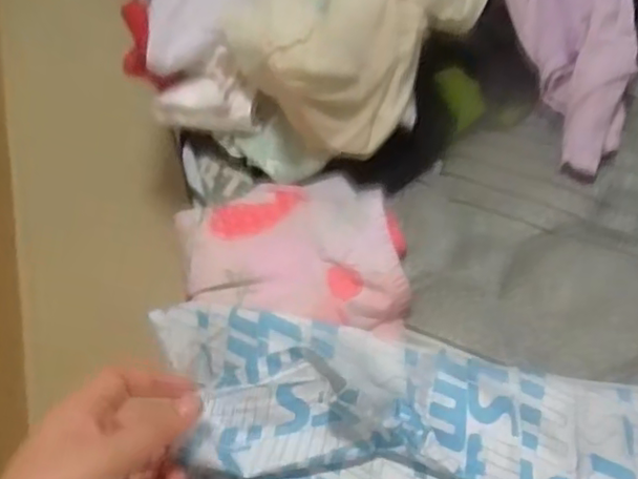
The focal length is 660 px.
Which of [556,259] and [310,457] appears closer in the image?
[310,457]

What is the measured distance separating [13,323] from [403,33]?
849mm

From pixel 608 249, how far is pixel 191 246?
0.314 metres

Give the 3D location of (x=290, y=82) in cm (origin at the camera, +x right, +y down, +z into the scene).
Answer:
(-1.5, -10.6, 49.4)

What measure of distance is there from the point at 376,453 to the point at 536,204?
0.241 meters

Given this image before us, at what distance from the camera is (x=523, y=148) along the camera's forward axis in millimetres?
550

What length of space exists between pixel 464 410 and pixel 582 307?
0.401ft

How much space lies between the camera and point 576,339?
0.444 metres

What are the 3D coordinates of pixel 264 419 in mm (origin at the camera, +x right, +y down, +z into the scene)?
(-35, 123, 443)

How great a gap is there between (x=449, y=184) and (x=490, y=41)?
5.32 inches

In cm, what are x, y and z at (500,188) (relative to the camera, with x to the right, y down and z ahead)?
(15.0, -4.0, 53.5)

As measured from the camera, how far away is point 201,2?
599mm

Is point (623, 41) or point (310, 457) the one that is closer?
point (310, 457)

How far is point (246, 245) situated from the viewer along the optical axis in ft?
1.641

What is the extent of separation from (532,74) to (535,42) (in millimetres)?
24

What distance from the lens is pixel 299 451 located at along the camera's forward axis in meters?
0.425

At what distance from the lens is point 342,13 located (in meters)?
0.516

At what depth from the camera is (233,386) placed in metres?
0.454

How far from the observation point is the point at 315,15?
1.713 ft

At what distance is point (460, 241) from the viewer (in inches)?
20.16
